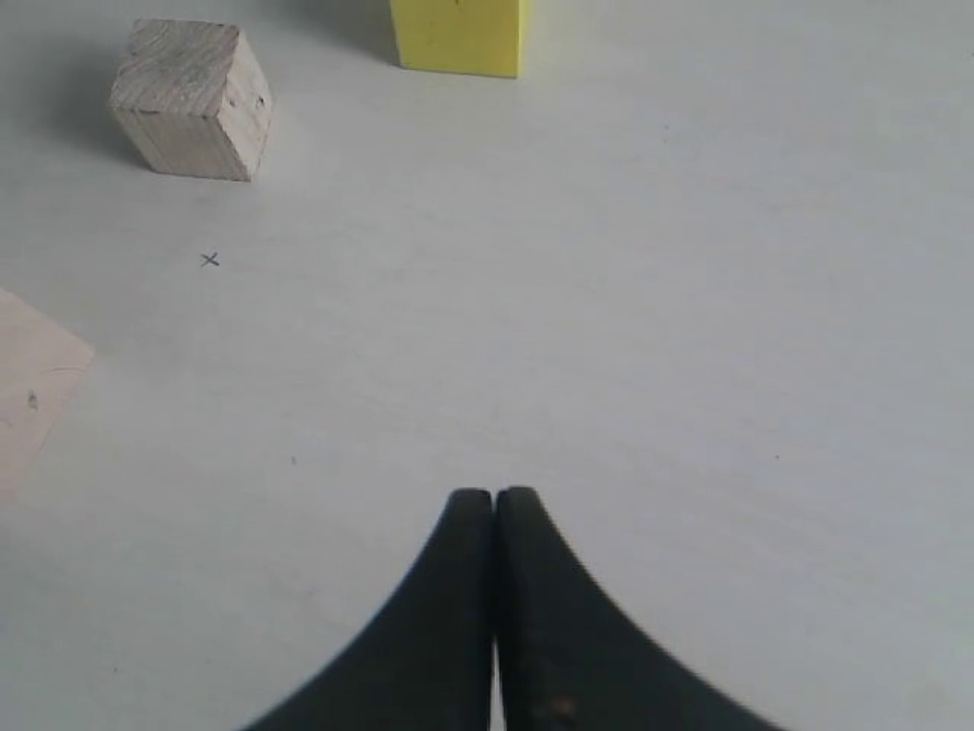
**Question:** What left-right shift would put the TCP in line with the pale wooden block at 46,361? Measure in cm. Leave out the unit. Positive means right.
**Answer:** -17.8

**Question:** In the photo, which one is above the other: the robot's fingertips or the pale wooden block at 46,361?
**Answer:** the pale wooden block at 46,361

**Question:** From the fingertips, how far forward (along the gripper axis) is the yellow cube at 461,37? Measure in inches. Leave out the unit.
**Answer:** 11.3

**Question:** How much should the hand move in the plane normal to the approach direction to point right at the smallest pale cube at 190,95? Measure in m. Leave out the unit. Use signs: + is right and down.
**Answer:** [-0.124, -0.057]

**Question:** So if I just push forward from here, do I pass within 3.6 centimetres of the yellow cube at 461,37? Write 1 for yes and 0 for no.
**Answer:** 0

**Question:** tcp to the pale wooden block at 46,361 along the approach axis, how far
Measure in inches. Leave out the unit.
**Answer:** 7.4

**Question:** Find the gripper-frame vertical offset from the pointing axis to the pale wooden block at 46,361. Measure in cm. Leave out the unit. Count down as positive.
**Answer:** 4.4

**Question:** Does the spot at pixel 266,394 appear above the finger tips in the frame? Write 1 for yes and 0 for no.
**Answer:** 1

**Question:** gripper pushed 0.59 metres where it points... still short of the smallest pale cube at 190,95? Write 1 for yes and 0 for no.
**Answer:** 0

